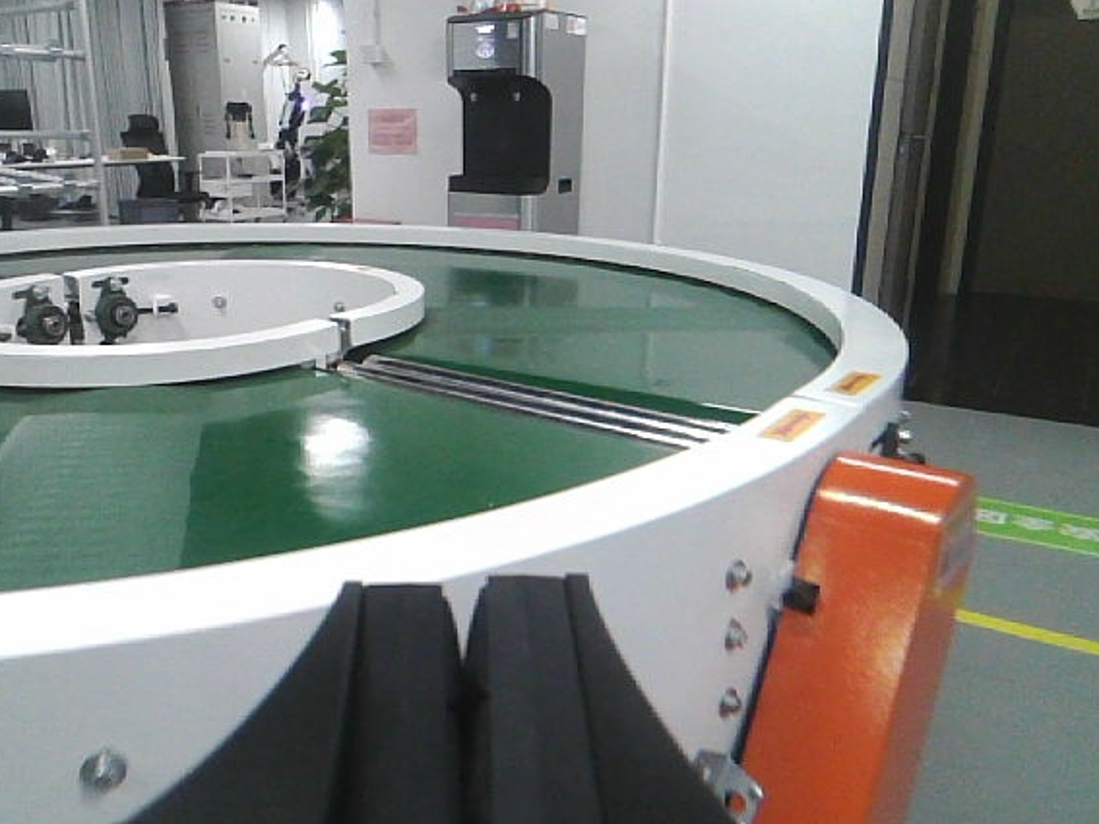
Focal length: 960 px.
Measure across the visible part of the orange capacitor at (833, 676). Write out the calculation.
Physical size ≈ 11.8 cm
Edge pixels: (769, 660), (932, 702)
Size in the image = √((932 − 769)² + (702 − 660)²) = 168 px
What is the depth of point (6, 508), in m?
0.640
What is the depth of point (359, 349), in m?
1.080
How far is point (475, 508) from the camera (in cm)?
64.4
